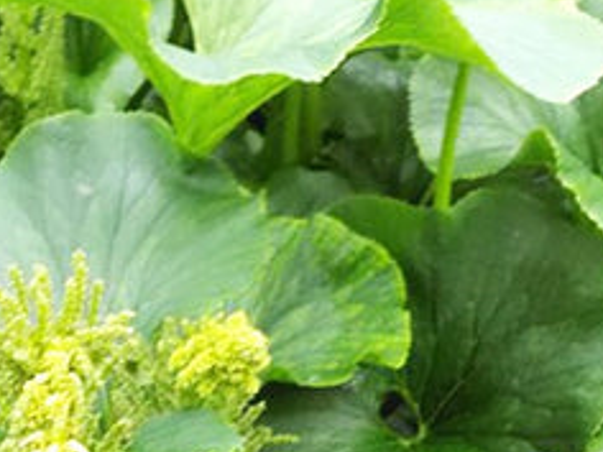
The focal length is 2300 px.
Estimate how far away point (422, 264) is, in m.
1.190
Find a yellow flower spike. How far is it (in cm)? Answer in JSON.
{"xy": [218, 361], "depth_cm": 101.5}
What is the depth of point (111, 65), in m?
1.277
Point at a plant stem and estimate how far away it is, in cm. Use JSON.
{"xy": [450, 139], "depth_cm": 118.7}
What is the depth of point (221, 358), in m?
1.014
